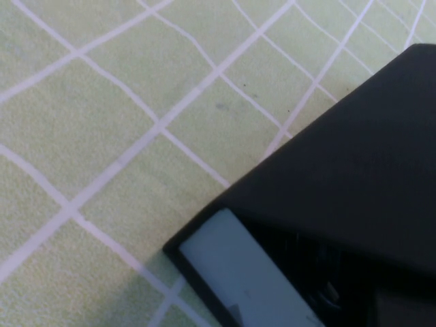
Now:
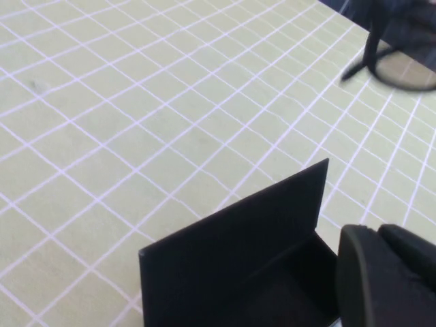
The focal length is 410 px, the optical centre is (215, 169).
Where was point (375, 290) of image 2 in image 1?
on the gripper
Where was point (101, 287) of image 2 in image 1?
[98, 87]
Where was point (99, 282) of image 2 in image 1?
[95, 79]
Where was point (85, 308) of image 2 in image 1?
[70, 118]
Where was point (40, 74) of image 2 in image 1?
out of view
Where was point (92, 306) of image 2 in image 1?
[84, 117]
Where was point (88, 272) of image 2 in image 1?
[72, 59]
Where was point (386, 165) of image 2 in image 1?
out of view
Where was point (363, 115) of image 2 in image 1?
out of view
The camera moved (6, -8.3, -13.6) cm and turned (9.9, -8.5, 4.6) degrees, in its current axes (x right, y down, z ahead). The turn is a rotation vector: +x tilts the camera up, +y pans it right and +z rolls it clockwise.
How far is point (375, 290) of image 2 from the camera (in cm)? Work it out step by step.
Match in image 1: it moves with the camera, so can't triangulate
Depth ≈ 8.3 cm
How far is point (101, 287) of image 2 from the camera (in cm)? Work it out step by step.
Match in image 1: (98, 87)
Lens distortion: small
With the camera's turn undone = (98, 87) rotated by (-9.9, 8.5, -4.6) degrees = (160, 167)
Disparity in y = 167 - 287 = -120 px
Pixels from centre = 167 - 169 = -2 px
Depth = (focal length · move down - pixels from centre · move ahead) / disparity = (410 · (-8.3) - (-2) · (-13.6)) / (-120) = (-3403 - 27.2) / (-120) = -3430.2 / (-120) = 28.6 cm
